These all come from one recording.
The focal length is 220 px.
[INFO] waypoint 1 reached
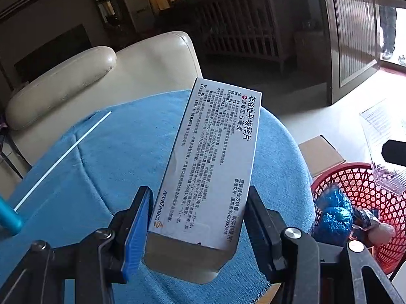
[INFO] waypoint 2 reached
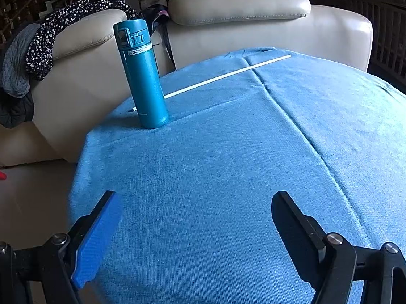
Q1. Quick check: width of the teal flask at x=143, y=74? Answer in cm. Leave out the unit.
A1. 6.0

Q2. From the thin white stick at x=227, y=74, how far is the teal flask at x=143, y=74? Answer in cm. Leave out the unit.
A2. 30.8

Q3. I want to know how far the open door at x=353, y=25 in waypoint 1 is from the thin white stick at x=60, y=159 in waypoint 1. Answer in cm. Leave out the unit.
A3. 191.1

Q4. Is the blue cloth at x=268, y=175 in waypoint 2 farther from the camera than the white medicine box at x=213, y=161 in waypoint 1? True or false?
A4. True.

